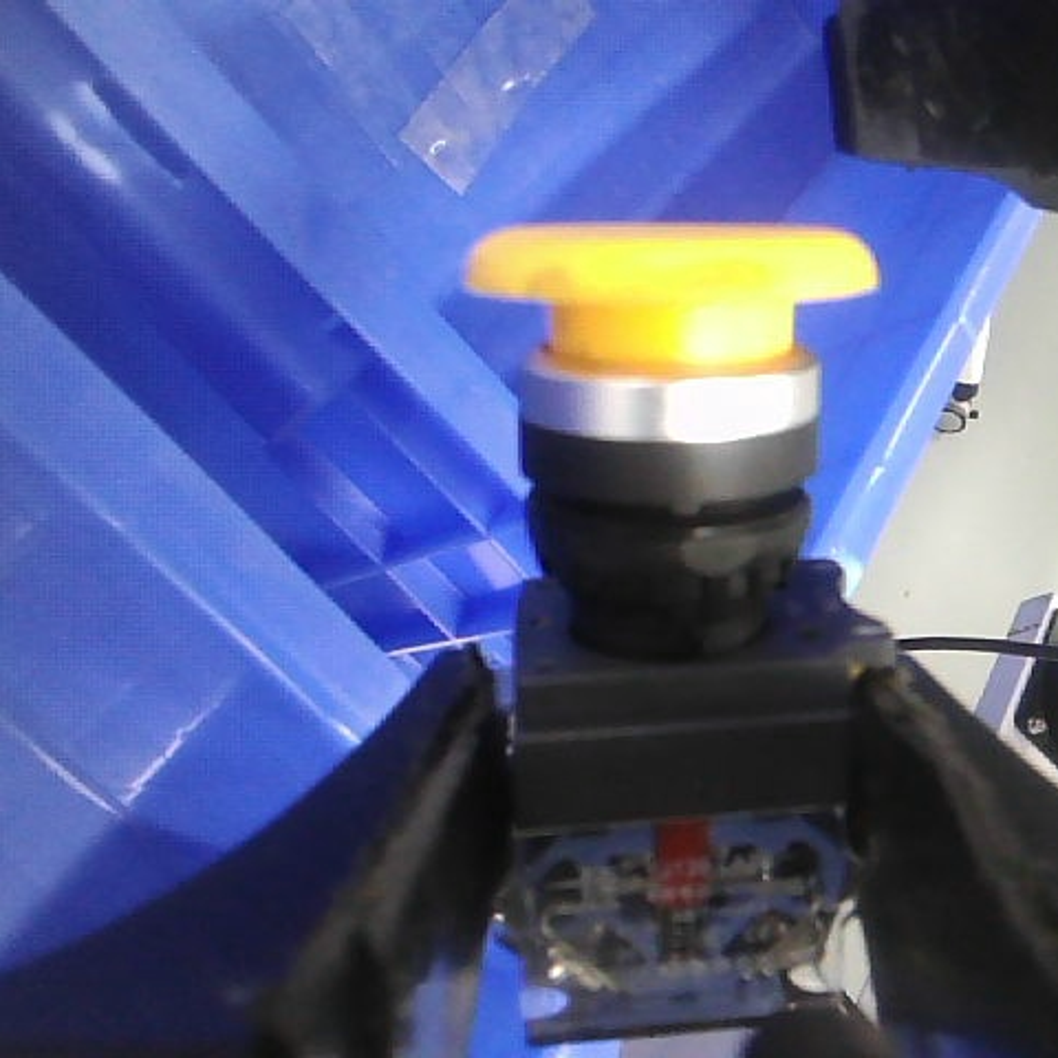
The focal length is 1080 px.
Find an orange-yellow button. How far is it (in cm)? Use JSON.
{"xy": [651, 298], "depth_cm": 9.6}
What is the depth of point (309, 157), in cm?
37.2
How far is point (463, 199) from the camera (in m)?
0.410
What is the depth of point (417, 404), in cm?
19.6
